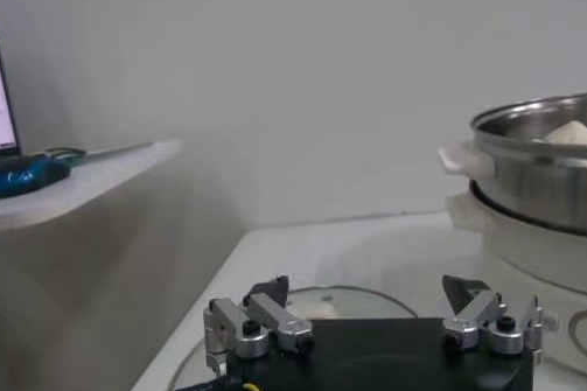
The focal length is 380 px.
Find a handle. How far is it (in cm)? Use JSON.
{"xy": [466, 161], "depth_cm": 37.1}
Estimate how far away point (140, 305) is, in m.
0.859
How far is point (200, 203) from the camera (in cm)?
77.4
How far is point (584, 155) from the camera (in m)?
0.278
